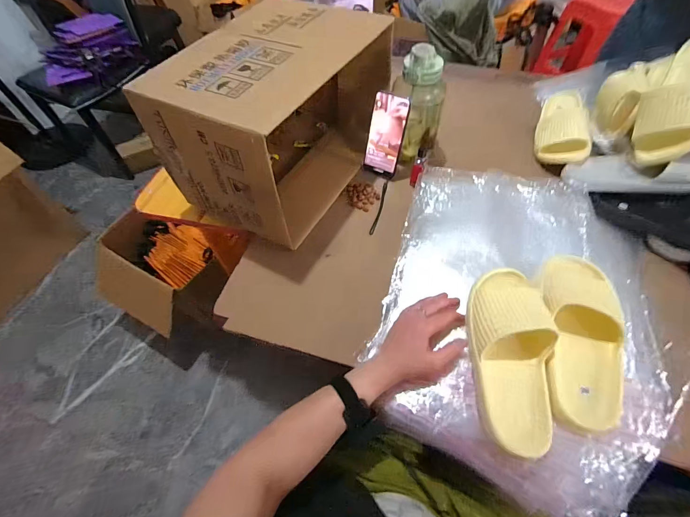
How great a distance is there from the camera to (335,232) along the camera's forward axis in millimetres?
648

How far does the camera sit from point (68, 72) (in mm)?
1510

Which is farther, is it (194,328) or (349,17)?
(194,328)

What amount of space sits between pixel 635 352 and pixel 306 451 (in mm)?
476

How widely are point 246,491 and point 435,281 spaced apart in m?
0.388

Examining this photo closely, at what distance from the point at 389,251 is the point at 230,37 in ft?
1.608

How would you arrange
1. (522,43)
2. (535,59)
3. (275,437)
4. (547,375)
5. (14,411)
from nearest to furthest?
(275,437) < (547,375) < (14,411) < (522,43) < (535,59)

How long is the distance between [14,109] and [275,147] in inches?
81.15

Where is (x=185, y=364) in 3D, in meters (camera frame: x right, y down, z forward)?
(-0.593, 0.395, 1.203)

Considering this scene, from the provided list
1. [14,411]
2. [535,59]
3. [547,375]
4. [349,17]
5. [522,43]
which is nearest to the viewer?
[547,375]

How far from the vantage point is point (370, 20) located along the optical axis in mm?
604

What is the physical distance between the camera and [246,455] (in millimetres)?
360

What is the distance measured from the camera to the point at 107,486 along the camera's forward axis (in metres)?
0.981

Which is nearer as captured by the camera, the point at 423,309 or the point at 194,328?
the point at 423,309

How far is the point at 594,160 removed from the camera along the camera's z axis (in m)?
0.684

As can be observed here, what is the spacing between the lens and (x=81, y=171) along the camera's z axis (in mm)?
1874

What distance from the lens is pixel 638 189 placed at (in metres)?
0.615

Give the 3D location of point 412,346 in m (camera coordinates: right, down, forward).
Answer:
(0.094, 0.124, 0.456)

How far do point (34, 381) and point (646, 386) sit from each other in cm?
172.2

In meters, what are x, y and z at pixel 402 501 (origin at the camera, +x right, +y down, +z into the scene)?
(0.083, 0.353, 0.467)

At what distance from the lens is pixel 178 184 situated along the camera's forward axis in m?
0.667

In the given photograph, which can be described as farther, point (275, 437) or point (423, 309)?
point (423, 309)

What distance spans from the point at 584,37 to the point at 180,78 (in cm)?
256.9
